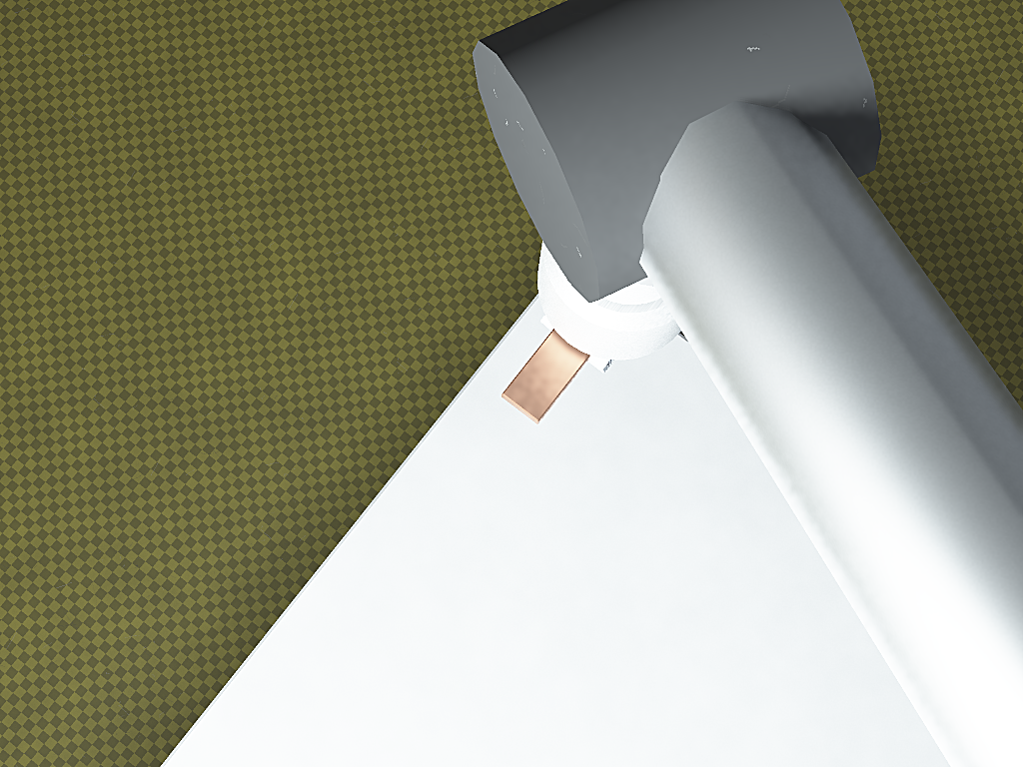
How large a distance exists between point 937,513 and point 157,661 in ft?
4.935

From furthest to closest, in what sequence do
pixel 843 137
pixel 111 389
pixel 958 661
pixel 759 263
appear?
1. pixel 111 389
2. pixel 843 137
3. pixel 759 263
4. pixel 958 661

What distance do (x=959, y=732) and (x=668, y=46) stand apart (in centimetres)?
16.9

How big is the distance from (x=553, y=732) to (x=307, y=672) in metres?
0.142

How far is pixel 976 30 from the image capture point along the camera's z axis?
1951mm

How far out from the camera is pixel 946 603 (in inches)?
14.35

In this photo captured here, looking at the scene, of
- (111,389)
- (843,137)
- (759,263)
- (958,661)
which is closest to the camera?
(958,661)

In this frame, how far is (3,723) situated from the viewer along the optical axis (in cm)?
177.0

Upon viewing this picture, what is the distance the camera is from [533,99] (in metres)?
0.417

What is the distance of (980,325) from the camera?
187.7 cm

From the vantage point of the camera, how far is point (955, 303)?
1.882 meters

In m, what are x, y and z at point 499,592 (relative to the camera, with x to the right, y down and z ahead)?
(-0.007, 0.119, 1.015)

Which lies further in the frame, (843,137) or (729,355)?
(843,137)

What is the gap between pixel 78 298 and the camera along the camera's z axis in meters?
1.868

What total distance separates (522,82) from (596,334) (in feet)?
0.578

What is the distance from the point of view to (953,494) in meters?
0.370

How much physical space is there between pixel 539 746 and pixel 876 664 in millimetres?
195

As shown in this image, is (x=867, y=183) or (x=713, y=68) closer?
(x=713, y=68)

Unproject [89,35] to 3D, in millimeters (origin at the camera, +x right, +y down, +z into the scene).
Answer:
(-456, -376, 1934)

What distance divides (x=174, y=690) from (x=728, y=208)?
4.804 ft

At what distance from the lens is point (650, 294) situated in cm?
55.7

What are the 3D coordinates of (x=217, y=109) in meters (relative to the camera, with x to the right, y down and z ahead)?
(-0.315, -0.294, 1.917)

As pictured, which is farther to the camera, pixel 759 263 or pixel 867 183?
pixel 867 183
